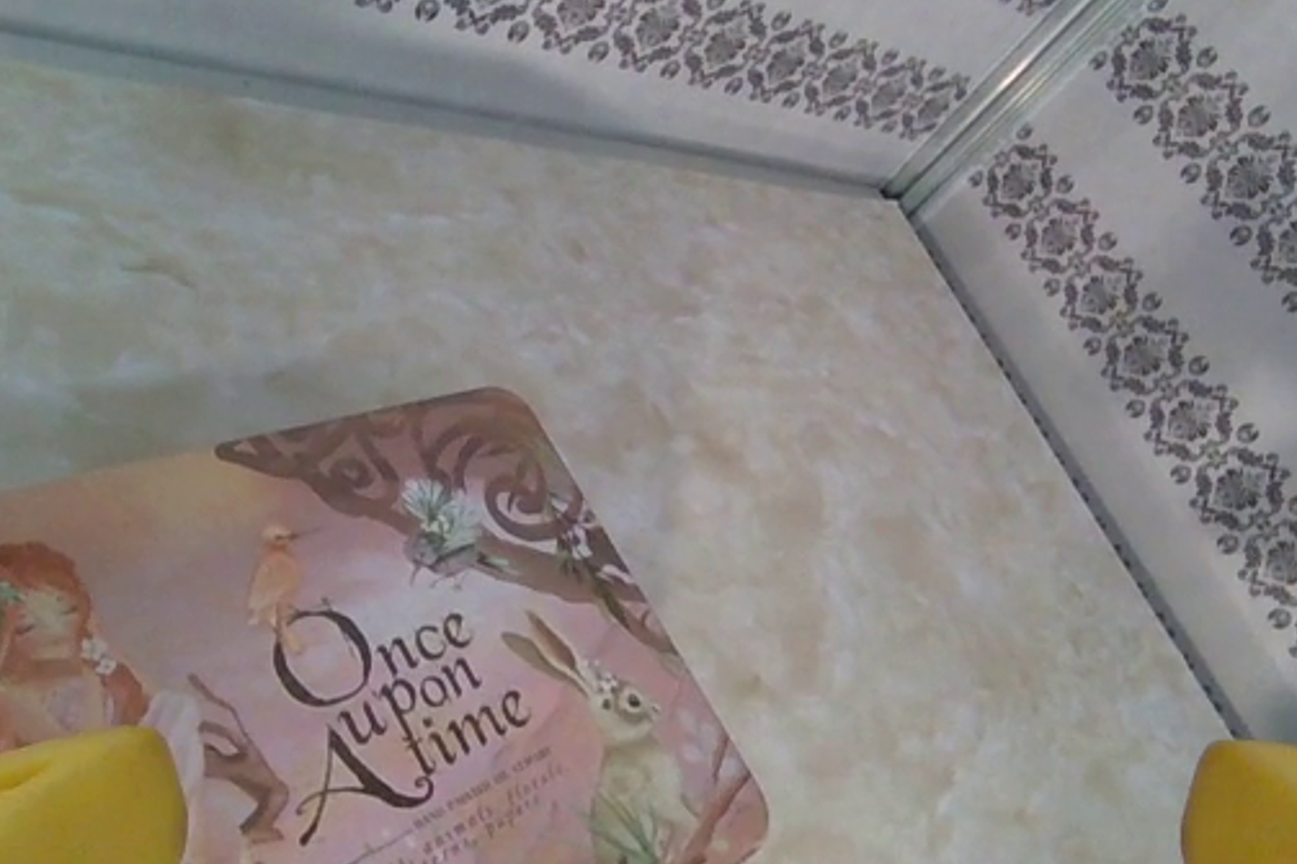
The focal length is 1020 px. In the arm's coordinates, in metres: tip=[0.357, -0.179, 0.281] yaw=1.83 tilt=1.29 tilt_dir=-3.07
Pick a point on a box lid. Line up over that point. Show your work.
Box lid: pixel (382, 718)
Going straight down, the gripper lands: below the picture
Gap right in the picture ≈ 0.021 m
Gap up in the picture ≈ 0.092 m
Picture right, in the arm's axes = (cos(yaw), sin(yaw)) = (cos(1.83), sin(1.83)) = (-0.256, 0.967)
Picture up, in the arm's axes = (-sin(yaw), cos(yaw)) = (-0.967, -0.256)
Move = gap right × picture right + gap up × picture up = 0.021 × (-0.256, 0.967) + 0.092 × (-0.967, -0.256) = (-0.094, -0.003) m
Target = tip + move = (0.357, -0.179) + (-0.094, -0.003) = (0.263, -0.182) m
Length of the move = √((-0.094)² + (-0.003)²) = 0.094 m
Lined up before the move (within 0.02 m)? 0.094 ≥ 0.02, so no
